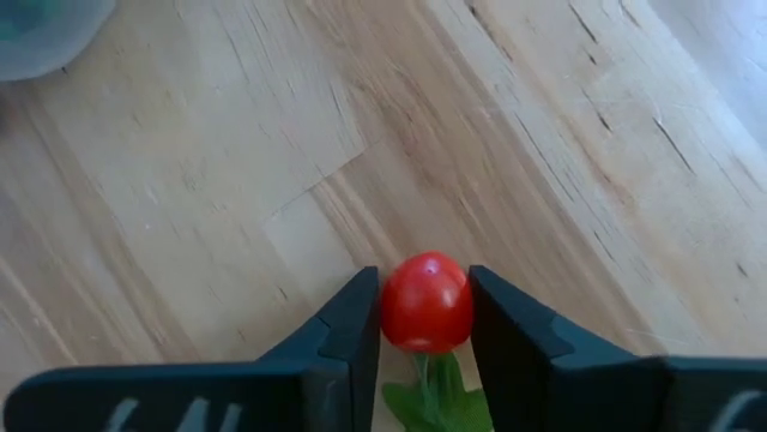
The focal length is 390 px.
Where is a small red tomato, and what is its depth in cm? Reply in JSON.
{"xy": [427, 306], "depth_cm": 9.4}
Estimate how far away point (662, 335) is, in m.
0.11
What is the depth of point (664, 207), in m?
0.11
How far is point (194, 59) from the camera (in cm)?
11.8
